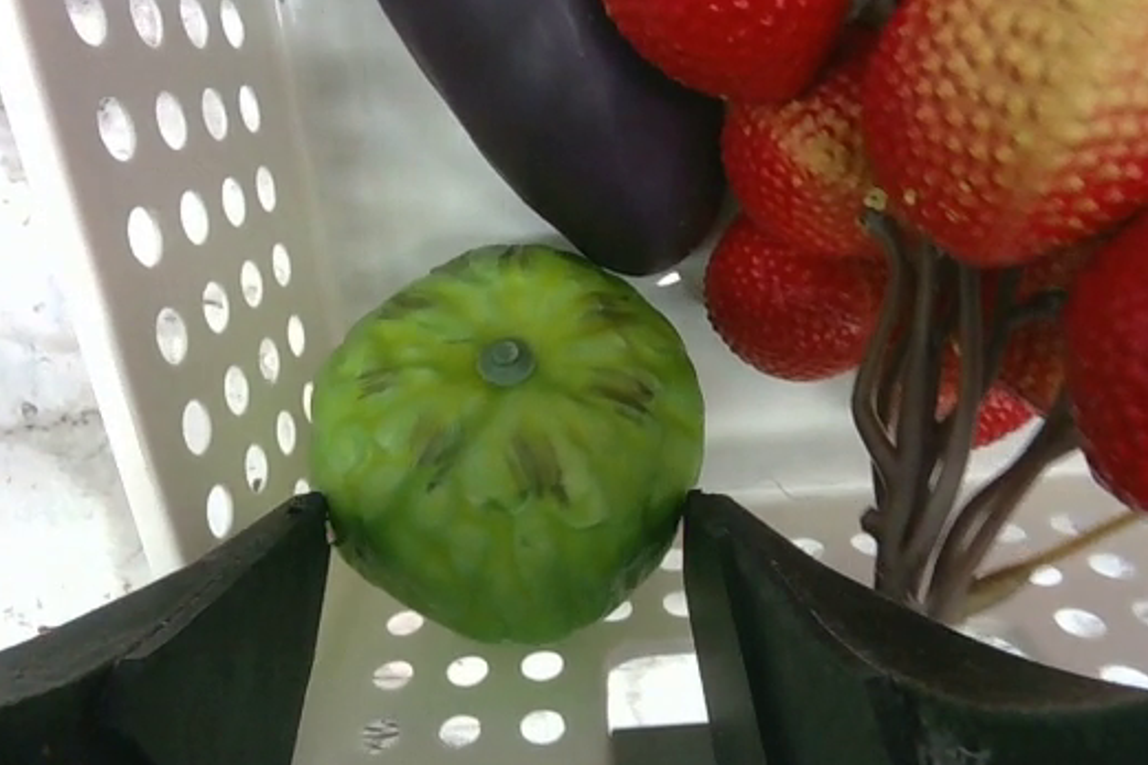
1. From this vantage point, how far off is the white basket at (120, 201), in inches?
4.6 inches or so.
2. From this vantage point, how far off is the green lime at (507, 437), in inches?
5.2 inches or so.
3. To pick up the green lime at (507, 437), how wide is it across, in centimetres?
roughly 6.6 centimetres
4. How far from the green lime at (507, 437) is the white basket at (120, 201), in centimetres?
Around 6.4 centimetres, point to point.
